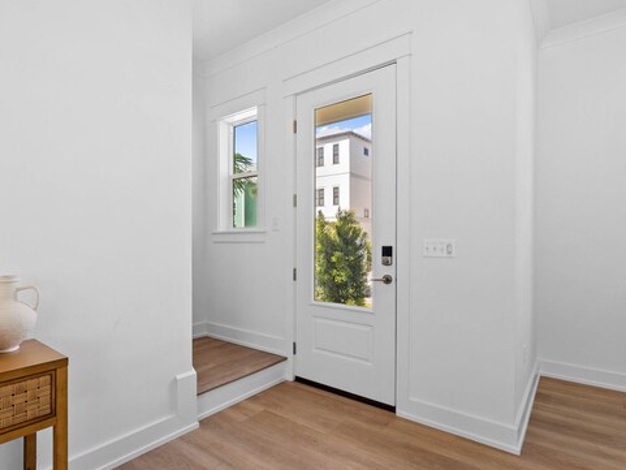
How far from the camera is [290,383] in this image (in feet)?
9.97

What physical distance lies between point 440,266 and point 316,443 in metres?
1.27

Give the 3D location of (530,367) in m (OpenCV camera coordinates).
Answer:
(1.60, 0.99, 2.93)

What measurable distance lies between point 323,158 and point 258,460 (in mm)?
2028

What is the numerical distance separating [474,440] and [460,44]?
230cm

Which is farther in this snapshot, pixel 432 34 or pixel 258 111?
pixel 258 111

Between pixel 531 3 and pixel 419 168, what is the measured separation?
149 centimetres

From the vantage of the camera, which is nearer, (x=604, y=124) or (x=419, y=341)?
(x=419, y=341)

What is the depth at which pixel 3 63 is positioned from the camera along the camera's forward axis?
5.08 feet

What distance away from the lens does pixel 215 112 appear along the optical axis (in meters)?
3.73

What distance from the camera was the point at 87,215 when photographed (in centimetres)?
182

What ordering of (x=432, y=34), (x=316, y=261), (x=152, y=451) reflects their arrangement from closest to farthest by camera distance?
(x=152, y=451)
(x=432, y=34)
(x=316, y=261)

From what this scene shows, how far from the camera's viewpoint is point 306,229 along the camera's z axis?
3.02 m

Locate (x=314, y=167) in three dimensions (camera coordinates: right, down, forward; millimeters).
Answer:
(4, -517, 2979)

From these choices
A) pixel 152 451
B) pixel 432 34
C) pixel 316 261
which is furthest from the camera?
pixel 316 261

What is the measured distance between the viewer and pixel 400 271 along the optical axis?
2.55 m

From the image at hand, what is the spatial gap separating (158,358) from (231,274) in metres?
1.51

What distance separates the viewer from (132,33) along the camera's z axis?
6.58ft

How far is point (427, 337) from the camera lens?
2433 mm

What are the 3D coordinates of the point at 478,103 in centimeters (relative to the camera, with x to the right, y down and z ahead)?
(95, -76, 230)

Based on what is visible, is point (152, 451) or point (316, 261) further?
point (316, 261)

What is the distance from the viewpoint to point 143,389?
2.03m

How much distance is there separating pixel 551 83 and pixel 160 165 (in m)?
3.22
